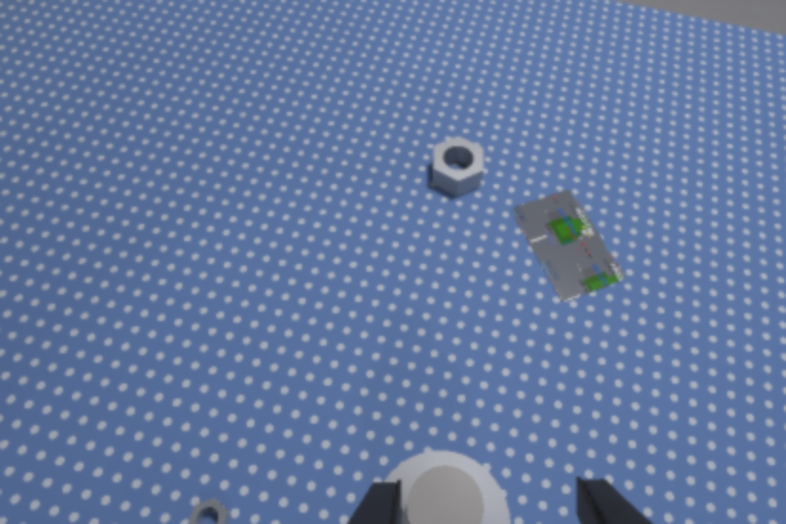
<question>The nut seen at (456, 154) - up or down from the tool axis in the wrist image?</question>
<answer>For pointing at the nut seen at (456, 154), the required shift in the wrist image is up.</answer>
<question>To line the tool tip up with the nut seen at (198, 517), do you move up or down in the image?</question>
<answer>To point right at the nut seen at (198, 517), the image-frame shift for the gripper is down.</answer>
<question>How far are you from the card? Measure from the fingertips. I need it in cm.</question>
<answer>From the end effector fingertips to the card it is 36 cm.</answer>
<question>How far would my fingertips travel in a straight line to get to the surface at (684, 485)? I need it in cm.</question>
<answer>The surface at (684, 485) sits 31 cm from the gripper's fingertips.</answer>
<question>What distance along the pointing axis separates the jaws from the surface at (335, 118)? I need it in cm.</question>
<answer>The along-axis distance from the fingertips to the surface at (335, 118) works out to 41 cm.</answer>
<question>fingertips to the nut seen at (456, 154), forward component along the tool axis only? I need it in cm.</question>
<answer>Counting only the direction the gripper points, the nut seen at (456, 154) is ahead of the jaw tips by 38 cm.</answer>
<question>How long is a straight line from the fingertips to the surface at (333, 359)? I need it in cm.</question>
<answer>The straight-line distance between the gripper tips and the surface at (333, 359) is 30 cm.</answer>
